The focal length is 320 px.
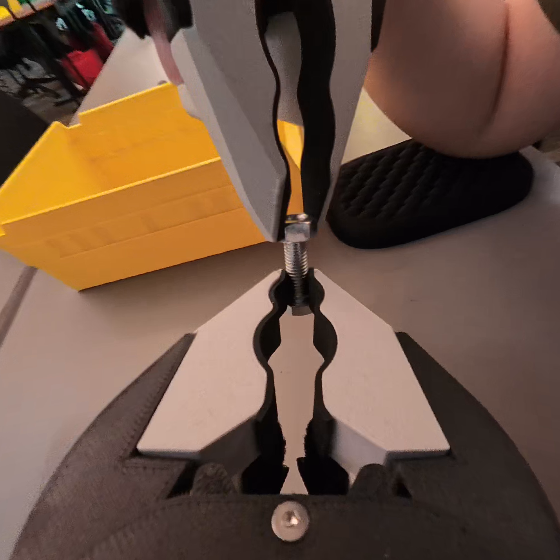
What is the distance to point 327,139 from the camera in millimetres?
117

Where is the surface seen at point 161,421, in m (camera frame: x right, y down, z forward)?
(-0.026, 0.032, 0.070)

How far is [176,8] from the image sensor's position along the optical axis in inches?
3.22

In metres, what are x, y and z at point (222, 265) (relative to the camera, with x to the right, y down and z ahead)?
(-0.056, -0.012, 0.328)

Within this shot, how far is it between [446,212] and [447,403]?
237 mm

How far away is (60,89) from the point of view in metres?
4.148

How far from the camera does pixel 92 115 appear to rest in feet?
1.374

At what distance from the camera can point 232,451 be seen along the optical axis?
66 millimetres

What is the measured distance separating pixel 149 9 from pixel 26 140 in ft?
3.537

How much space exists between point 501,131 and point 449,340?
0.604ft

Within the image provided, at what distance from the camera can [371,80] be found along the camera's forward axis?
0.252 m

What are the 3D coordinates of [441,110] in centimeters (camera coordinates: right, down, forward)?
(13.1, -13.3, 25.4)

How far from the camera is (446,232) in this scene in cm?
27.0

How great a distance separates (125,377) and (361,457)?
10.26 inches

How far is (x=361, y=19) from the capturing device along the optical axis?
11.0 cm

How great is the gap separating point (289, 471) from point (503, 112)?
31.1 cm

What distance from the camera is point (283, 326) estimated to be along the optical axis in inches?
10.20
